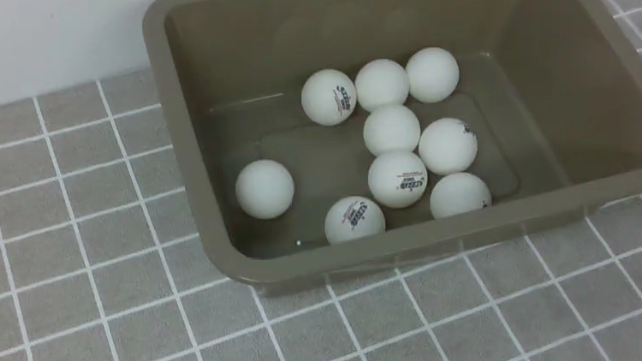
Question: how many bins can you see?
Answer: There is one bin.

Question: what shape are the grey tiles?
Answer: roughly square

Question: I want to know how far the point at x=465, y=254 is from the camera. Use m.
Answer: About 0.53 m.

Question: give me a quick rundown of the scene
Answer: A grey-brown plastic bin sits on a grey tiled surface with pale grout lines. Inside are several white balls, most of them clustered together, and some have dark printing on them. A plain white surface shows at the top left.

Question: Tell me the distance between the camera and the point at x=360, y=89. Use m.
Answer: About 0.57 m.

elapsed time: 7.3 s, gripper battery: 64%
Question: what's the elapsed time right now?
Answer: The elapsed time is 7.3 s.

Question: What depth does the camera see the box @ x=621, y=80 at? Use m.
Answer: About 0.53 m.

Question: What's the camera depth reading for the balls @ x=392, y=129? Use m.
Answer: About 0.55 m.

